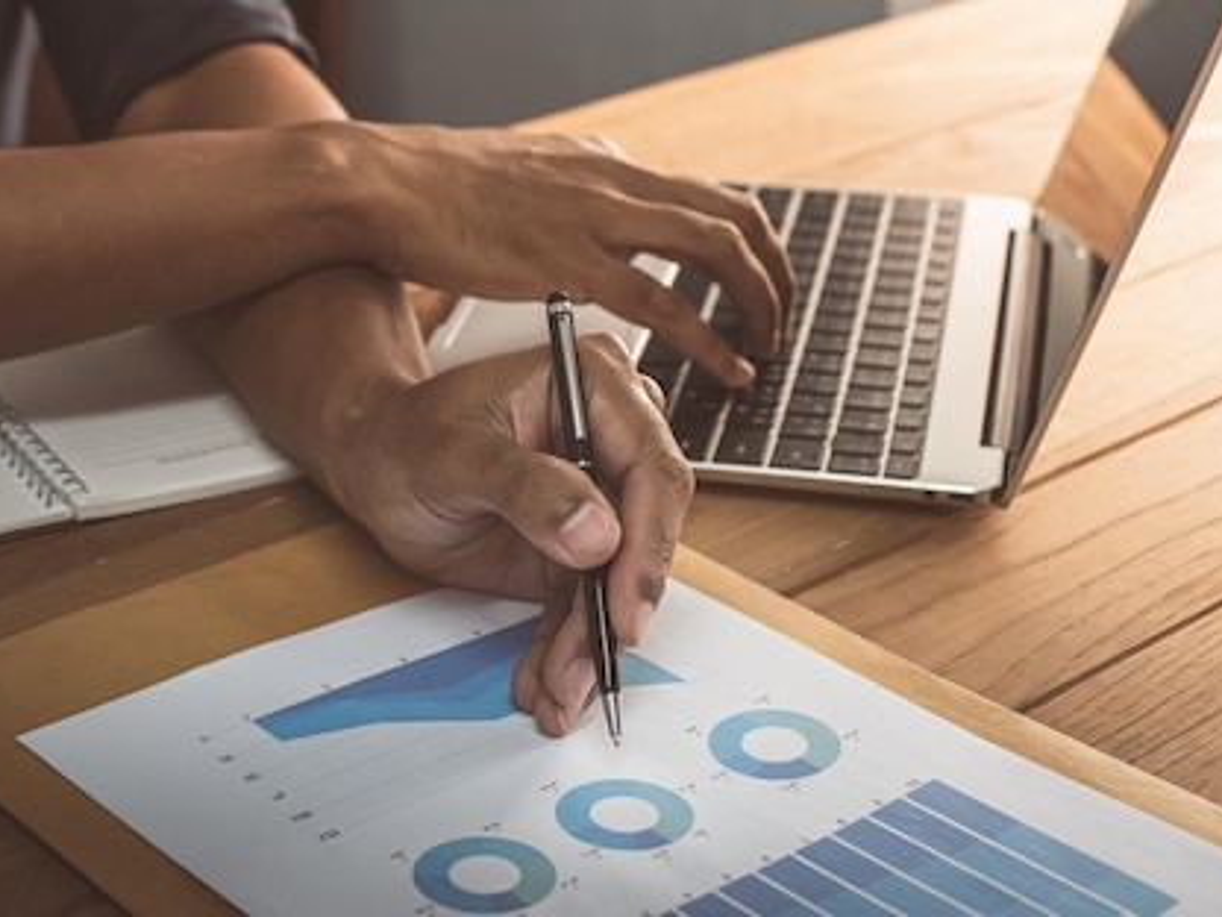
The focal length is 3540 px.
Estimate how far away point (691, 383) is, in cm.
115.2
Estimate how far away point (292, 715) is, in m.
0.974
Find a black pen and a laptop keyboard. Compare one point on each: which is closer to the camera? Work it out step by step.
Black pen: pixel (586, 462), depth ~ 100.9 cm
Laptop keyboard: pixel (829, 342), depth ~ 118.7 cm
Comparison: 100.9 < 118.7
Answer: black pen
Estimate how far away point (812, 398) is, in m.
1.139
